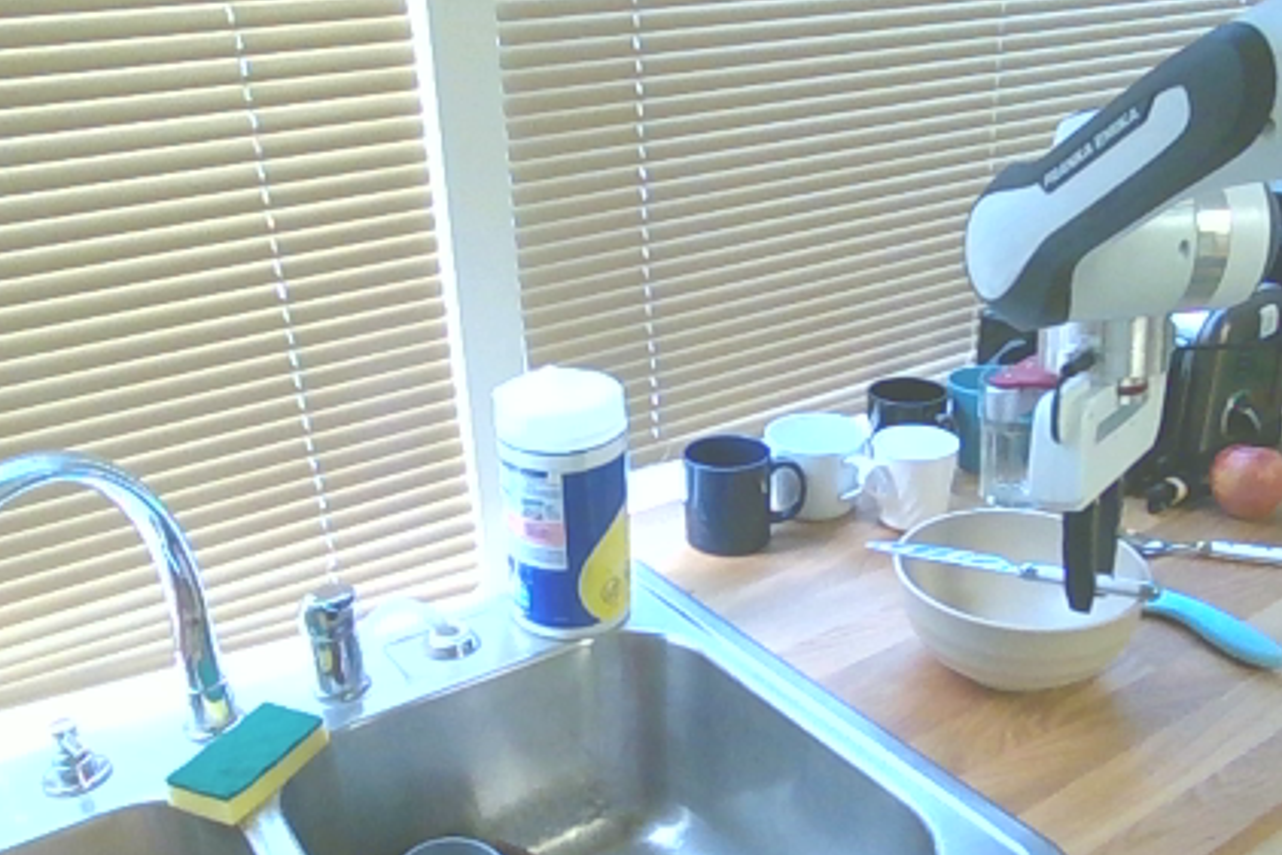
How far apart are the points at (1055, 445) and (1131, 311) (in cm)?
10.4
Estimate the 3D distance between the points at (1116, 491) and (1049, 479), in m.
0.128
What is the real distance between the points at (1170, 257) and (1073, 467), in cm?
14.9
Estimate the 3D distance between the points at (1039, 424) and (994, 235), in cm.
14.7
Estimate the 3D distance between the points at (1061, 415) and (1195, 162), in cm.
24.5
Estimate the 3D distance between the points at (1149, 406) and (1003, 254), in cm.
27.5
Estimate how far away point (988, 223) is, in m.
0.713
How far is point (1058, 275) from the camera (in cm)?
68.2
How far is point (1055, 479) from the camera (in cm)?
78.6
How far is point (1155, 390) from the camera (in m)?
0.905
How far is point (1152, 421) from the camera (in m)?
0.910
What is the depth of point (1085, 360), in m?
0.809
